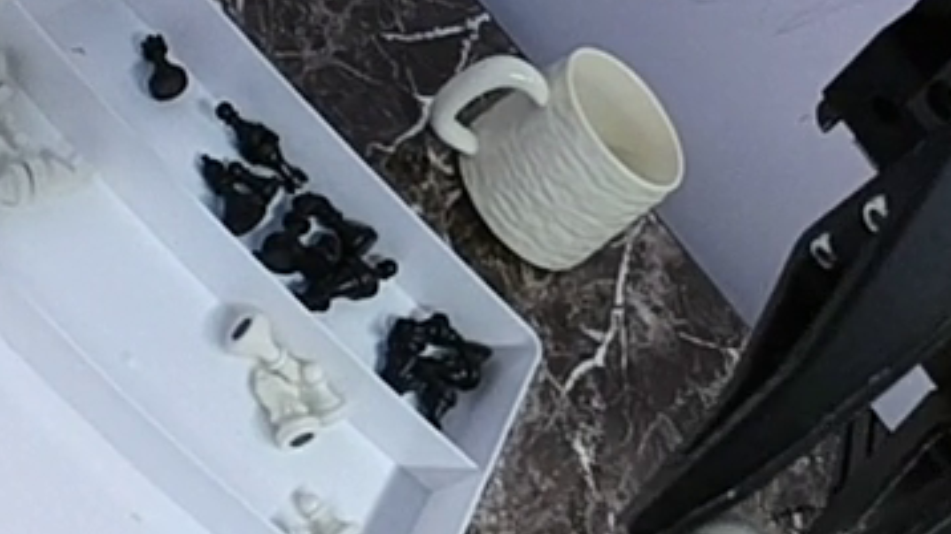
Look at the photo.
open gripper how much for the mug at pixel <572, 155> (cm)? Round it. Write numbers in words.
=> twelve centimetres
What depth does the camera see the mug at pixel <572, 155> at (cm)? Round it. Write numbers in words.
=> forty-six centimetres
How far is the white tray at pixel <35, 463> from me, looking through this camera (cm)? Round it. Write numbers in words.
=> twenty-four centimetres
